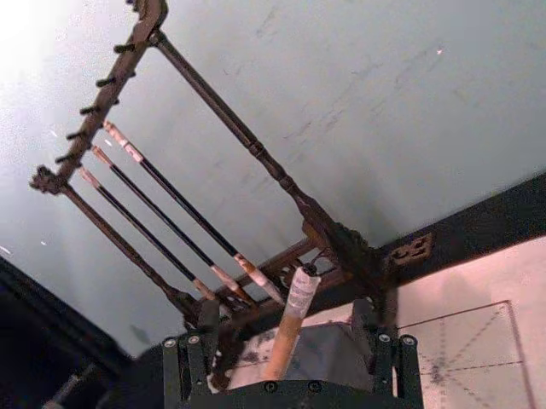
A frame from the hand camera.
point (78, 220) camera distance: 67 centimetres
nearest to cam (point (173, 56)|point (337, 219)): Point (173, 56)
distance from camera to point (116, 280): 75 centimetres
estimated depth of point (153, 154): 49 centimetres
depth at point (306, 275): 19 centimetres
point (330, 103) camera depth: 36 centimetres
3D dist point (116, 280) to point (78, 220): 17 centimetres
